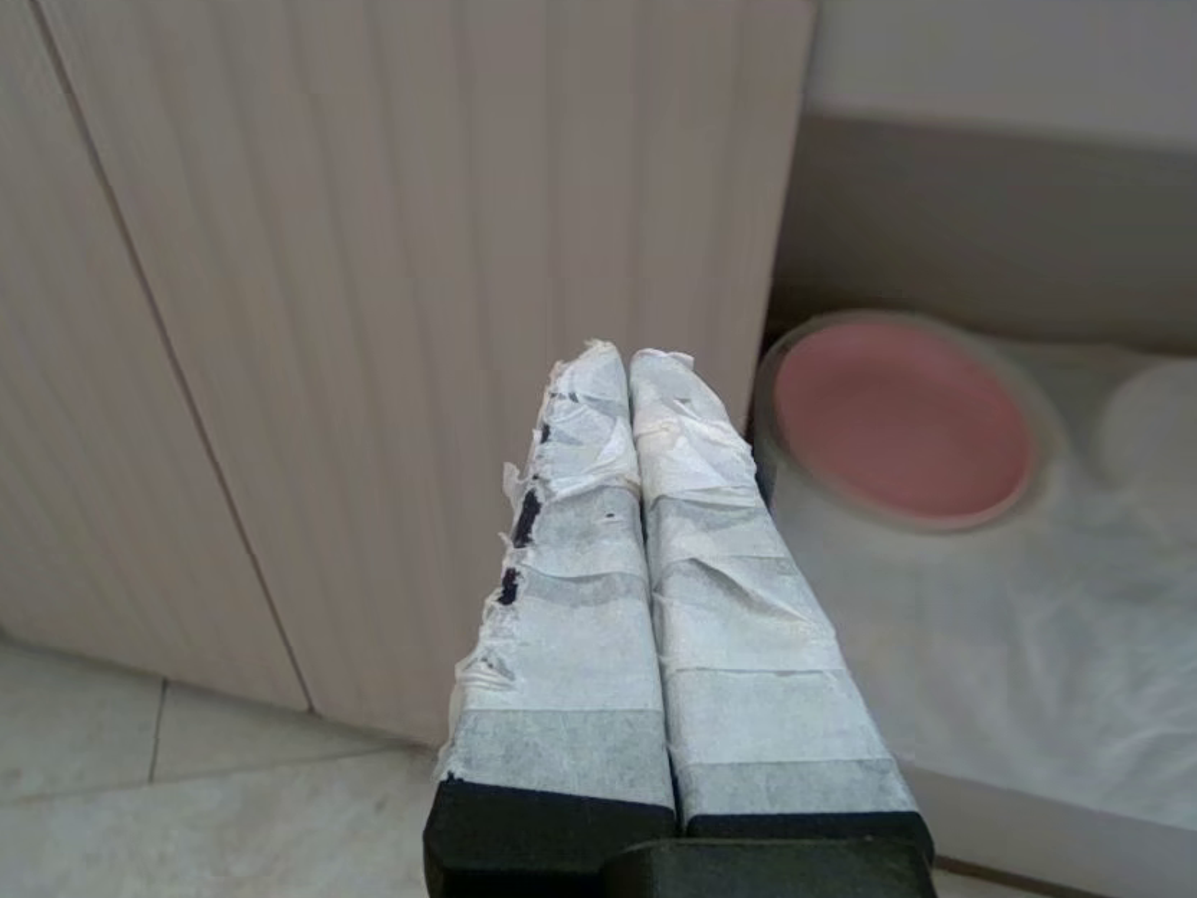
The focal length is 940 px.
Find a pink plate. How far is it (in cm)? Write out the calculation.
Position in the image: (901, 422)
Endpoints: (779, 365), (1032, 476)
Size in the image = sqrt((1032 - 779)^2 + (476 - 365)^2) = 276 px
Physical size: about 20.4 cm
Depth = focal length * physical size / size in the image = 940 * 20.4 / 276 = 69.5 cm
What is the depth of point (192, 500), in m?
0.798
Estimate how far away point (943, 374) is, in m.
0.776
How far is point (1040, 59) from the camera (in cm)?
39.6
